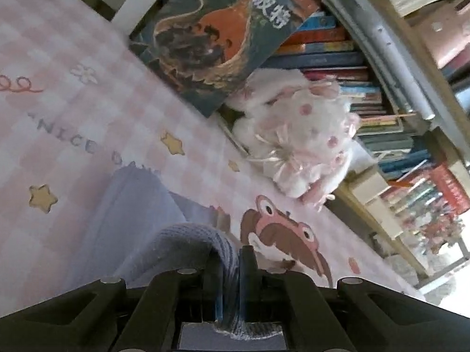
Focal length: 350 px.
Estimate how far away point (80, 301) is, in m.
0.080
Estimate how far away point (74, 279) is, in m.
0.226
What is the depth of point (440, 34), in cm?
47.0
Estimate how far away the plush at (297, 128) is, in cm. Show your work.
Real size ≈ 16.8 cm
Endpoints: (260, 165), (339, 88)
Apparent size = √((339 - 260)² + (165 - 88)²) = 110 px
Distance from the camera = focal length × real size / apparent size = 350 × 16.8 / 110 = 53.5 cm
